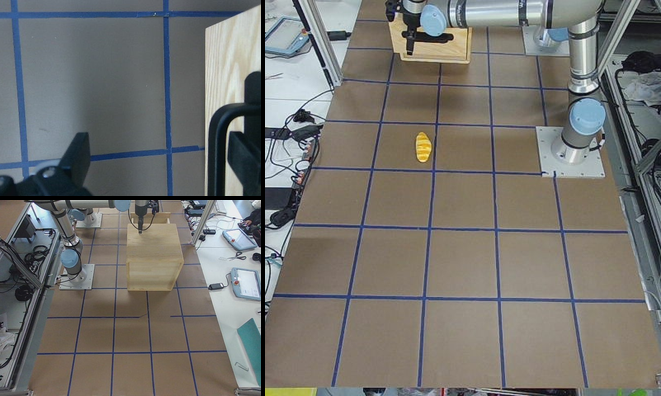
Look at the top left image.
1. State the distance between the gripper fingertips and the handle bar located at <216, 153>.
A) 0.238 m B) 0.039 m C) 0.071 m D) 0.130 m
B)
